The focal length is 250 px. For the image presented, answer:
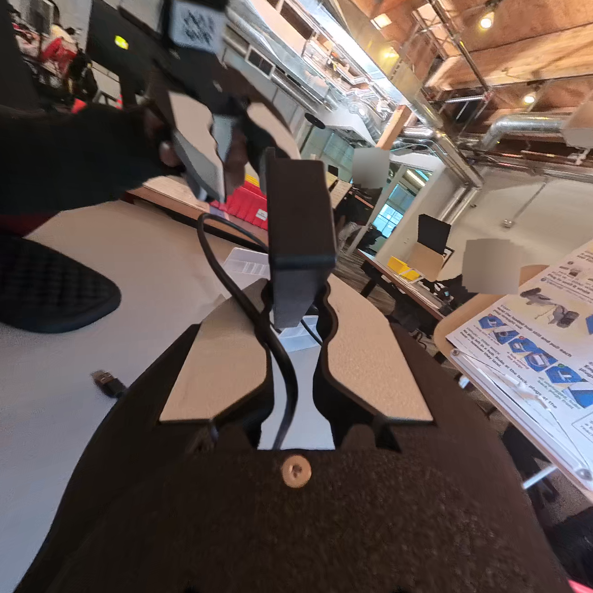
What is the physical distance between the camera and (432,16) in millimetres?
3190

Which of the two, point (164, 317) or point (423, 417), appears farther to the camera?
point (164, 317)

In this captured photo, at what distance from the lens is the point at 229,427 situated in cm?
6.0

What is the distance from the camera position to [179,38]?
0.199 metres

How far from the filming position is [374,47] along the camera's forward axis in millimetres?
3067

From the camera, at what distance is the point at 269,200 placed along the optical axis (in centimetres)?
8.0

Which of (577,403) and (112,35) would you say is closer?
(577,403)

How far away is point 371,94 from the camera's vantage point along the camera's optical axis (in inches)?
184.53

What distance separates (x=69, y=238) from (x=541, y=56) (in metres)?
4.415

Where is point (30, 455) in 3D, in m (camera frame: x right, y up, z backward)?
(-0.206, -0.123, -0.192)

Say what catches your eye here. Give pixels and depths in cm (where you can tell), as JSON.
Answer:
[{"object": "clear plastic box", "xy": [247, 263]}, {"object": "hub", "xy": [298, 218], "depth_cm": 7.9}, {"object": "loose black USB plug", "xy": [104, 380], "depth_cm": 26.0}]

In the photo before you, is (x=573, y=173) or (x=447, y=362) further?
(x=573, y=173)

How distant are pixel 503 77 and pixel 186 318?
175.32 inches

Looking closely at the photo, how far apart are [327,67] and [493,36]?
9.136ft

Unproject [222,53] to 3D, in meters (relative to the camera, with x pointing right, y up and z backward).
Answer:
(-1.473, 4.858, -4.976)

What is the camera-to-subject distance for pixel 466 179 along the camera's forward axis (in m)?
4.541

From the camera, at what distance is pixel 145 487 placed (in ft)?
0.156

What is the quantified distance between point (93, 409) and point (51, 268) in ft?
0.696
